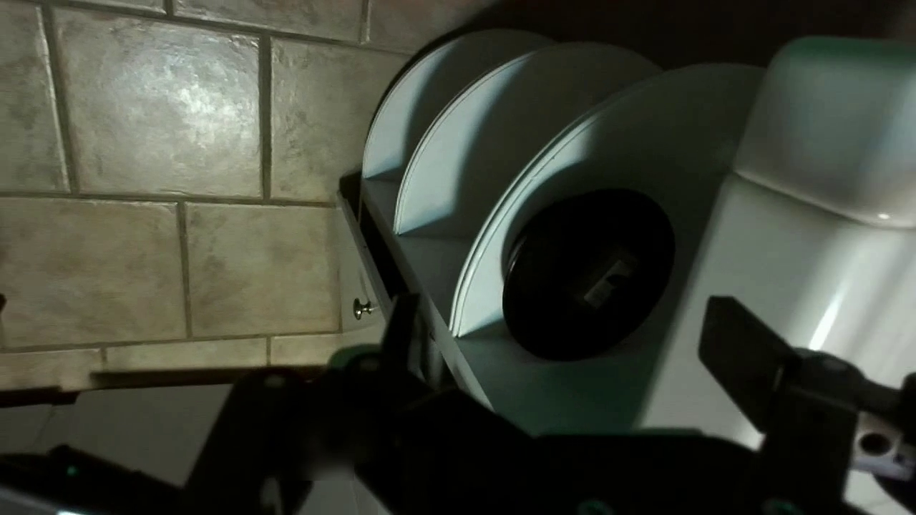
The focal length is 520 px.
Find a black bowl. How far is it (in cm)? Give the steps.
Position in the image: (587, 275)
Edge pixels: (578, 360), (598, 190)
Size in pixels = sqrt((598 - 578)**2 + (360 - 190)**2) = 171 px
Physical size ~ 17.2 cm
Distance = focal length * physical size / size in pixels = 520 * 17.2 / 171 = 52.3 cm
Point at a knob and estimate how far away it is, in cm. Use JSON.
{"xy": [362, 308], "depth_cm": 69.6}
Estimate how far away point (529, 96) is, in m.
0.73
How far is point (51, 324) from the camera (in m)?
0.97
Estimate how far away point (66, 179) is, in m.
0.88
